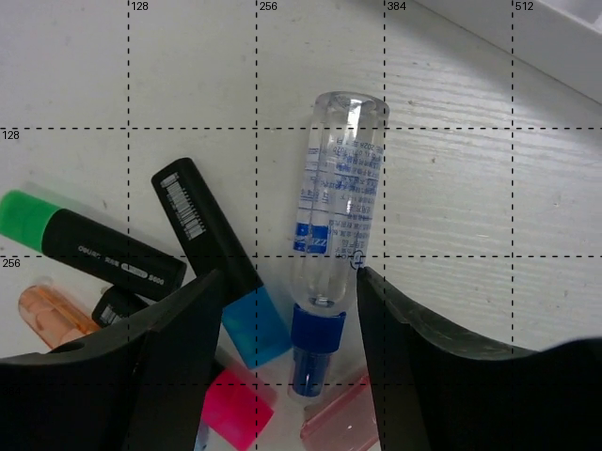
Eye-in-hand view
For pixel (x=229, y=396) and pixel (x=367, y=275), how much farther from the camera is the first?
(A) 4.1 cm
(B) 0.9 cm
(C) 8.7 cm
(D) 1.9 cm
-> (A)
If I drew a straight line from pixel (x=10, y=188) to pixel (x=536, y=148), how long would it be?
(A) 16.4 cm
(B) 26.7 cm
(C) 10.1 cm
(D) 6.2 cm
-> (B)
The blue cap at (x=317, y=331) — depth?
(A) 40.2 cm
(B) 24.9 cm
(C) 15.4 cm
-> (C)
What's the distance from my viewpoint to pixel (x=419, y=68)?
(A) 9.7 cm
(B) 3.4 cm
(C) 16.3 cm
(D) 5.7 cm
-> (C)
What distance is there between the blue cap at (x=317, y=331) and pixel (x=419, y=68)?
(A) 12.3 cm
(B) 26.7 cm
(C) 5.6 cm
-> (A)
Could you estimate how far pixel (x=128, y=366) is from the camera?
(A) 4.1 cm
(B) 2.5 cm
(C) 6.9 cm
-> (C)
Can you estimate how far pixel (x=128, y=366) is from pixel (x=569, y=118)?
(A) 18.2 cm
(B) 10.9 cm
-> (A)
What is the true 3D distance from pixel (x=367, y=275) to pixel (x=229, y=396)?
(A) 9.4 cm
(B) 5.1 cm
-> (A)
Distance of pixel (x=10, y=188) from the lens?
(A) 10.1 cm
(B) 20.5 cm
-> (B)
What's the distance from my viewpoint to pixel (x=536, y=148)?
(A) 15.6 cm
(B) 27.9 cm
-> (A)
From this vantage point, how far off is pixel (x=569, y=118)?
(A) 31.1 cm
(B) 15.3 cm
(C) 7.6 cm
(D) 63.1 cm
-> (B)
